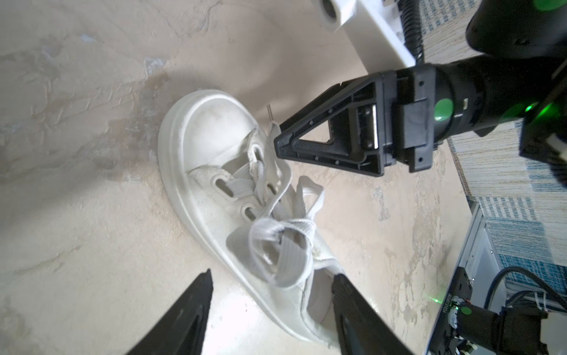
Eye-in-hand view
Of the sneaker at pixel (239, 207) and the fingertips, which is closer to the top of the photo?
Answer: the sneaker at pixel (239, 207)
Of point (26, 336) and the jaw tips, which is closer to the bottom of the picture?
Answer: point (26, 336)
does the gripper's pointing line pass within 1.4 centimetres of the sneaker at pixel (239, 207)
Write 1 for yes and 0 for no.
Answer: 0
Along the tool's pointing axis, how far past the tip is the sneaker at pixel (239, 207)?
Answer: 6.9 centimetres
